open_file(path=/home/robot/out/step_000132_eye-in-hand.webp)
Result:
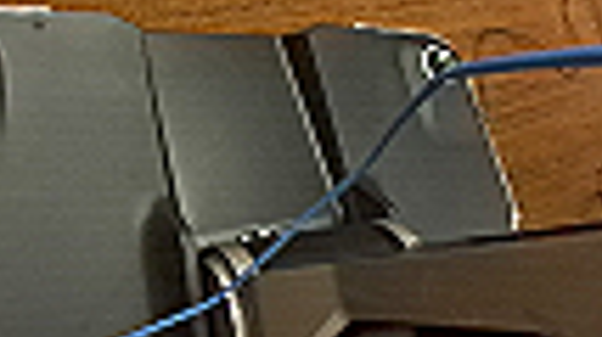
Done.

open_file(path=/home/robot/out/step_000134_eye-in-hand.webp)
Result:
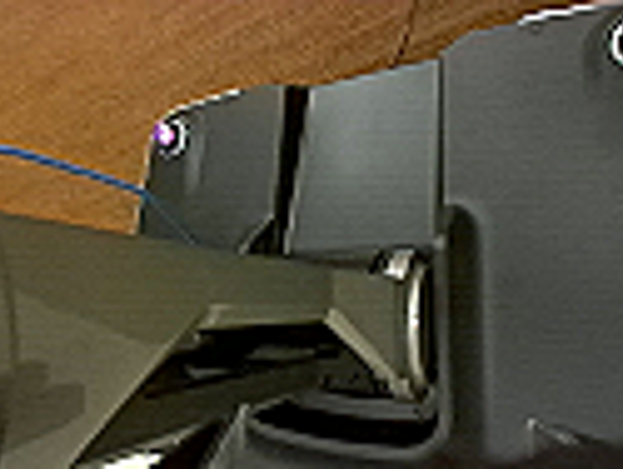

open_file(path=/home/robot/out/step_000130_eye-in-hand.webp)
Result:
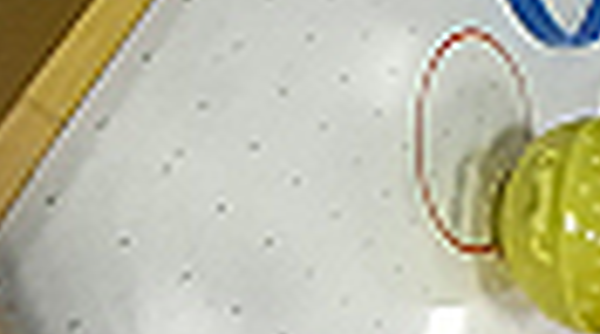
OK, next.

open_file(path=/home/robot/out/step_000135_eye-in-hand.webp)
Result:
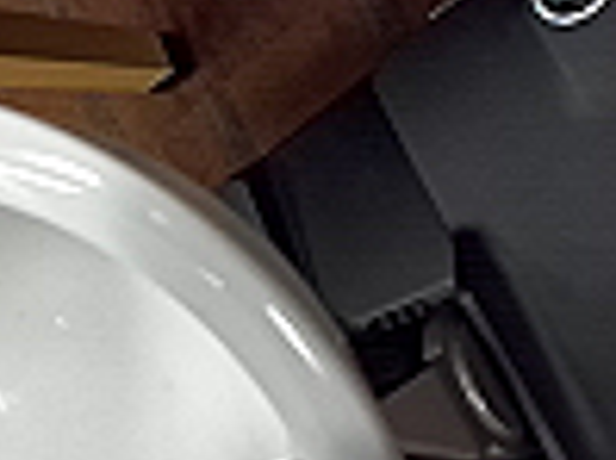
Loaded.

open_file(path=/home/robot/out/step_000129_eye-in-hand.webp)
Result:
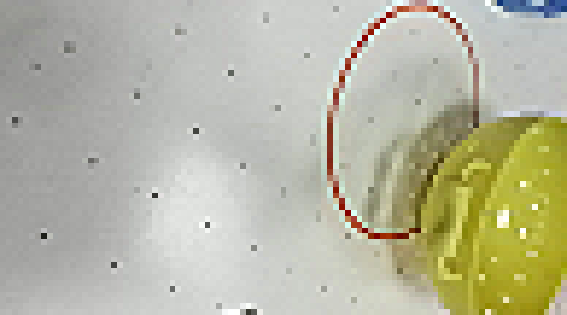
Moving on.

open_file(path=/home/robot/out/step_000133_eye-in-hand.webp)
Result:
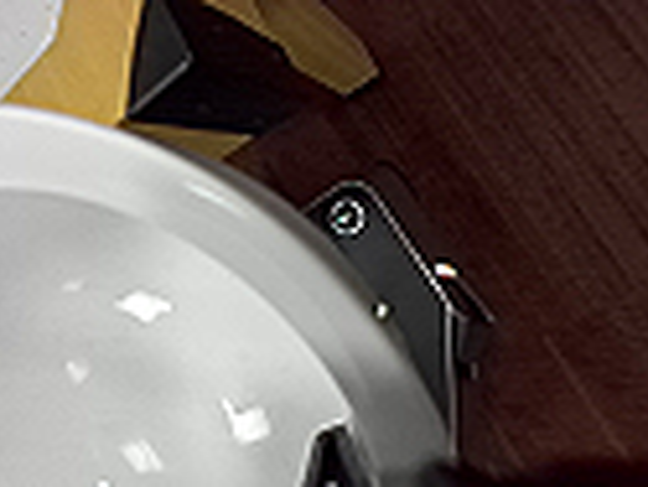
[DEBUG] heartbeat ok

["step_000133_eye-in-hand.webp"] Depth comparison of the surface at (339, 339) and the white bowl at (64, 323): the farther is the white bowl at (64, 323).
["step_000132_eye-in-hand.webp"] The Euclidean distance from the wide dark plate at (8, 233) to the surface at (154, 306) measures 5.0 inches.
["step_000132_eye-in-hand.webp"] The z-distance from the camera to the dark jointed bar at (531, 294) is 7.0 inches.
